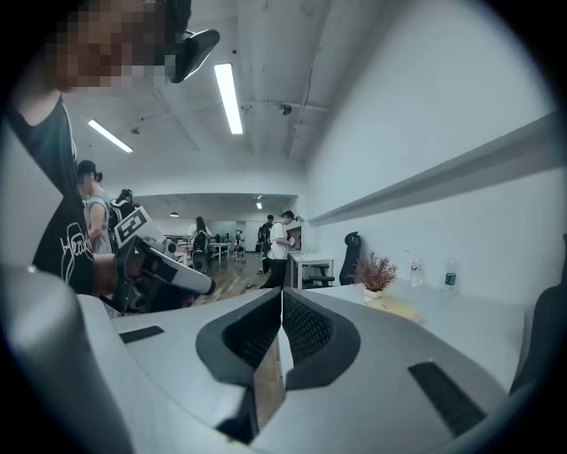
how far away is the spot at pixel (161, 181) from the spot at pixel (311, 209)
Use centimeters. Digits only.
402.6
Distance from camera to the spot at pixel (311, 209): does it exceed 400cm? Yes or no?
No
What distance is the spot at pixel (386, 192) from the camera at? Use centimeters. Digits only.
99.6
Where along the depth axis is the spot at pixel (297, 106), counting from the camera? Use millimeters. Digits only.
1664
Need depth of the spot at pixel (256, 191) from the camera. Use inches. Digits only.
121.5
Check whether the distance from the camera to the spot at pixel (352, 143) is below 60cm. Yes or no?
No
